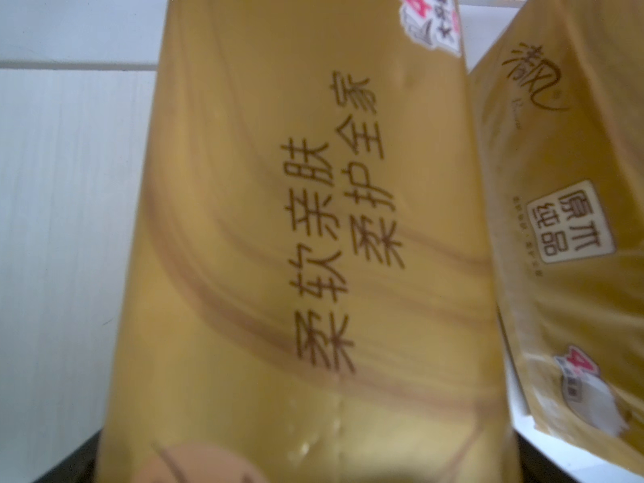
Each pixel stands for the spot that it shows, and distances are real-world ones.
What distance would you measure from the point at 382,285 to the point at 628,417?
4.07 inches

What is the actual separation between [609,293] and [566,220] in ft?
0.081

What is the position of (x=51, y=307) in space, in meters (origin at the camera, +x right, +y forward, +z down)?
(-0.109, 0.103, 0.025)

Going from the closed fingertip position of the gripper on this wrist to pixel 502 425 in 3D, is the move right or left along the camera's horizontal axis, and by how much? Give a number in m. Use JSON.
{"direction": "right", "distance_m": 0.039}

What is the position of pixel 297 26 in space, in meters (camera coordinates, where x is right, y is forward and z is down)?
(-0.006, 0.062, -0.047)

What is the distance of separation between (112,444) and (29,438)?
94 millimetres

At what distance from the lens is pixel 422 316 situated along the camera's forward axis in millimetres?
51

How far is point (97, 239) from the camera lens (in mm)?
111

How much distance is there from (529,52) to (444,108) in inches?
2.90

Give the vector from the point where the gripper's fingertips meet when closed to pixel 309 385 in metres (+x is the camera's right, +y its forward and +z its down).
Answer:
(0.003, -0.051, -0.028)

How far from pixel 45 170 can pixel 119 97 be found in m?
0.045

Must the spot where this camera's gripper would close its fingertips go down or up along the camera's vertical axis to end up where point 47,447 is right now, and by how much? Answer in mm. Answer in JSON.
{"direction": "down", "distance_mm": 21}

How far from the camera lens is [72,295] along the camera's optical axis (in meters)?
0.105

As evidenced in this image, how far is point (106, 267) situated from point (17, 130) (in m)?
0.073

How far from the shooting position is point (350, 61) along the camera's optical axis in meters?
0.061

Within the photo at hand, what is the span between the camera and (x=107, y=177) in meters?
0.117

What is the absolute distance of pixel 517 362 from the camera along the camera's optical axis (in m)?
0.127

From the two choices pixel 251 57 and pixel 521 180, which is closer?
pixel 251 57

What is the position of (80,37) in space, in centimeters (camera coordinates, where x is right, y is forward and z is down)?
(-12.1, 12.8, -9.6)

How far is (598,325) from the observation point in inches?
3.71

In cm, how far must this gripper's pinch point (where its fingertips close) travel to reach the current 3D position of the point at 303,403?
5.7

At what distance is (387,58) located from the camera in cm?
6.3

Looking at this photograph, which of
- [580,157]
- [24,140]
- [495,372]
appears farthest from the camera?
[24,140]

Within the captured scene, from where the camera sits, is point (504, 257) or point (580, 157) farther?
point (504, 257)

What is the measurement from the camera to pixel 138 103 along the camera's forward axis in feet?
0.417

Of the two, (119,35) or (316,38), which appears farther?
(119,35)

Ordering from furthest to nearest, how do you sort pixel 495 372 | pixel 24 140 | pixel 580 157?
pixel 24 140 > pixel 580 157 > pixel 495 372
